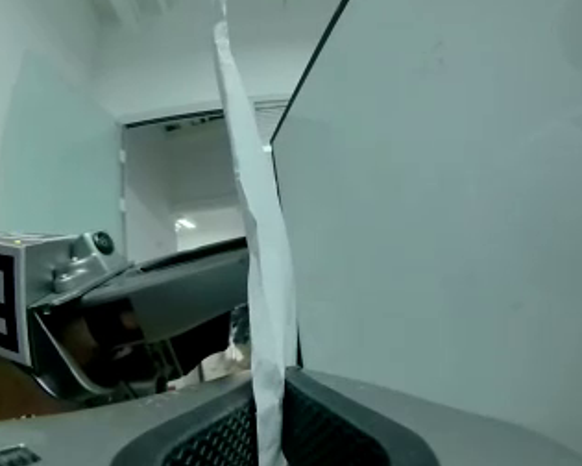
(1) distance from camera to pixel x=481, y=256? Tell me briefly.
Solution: Pixel x=481, y=256 appears at a camera distance of 243 millimetres.
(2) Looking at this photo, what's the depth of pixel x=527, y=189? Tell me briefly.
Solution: The distance between the lens and pixel x=527, y=189 is 192 millimetres.
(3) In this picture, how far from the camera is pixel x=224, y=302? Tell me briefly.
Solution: Pixel x=224, y=302 lies at roughly 145 millimetres from the camera.
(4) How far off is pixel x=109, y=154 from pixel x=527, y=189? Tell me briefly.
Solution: As the crow flies, pixel x=527, y=189 to pixel x=109, y=154 is 1995 millimetres.
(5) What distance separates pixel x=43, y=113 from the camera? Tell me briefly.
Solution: The scene depth at pixel x=43, y=113 is 1024 millimetres.
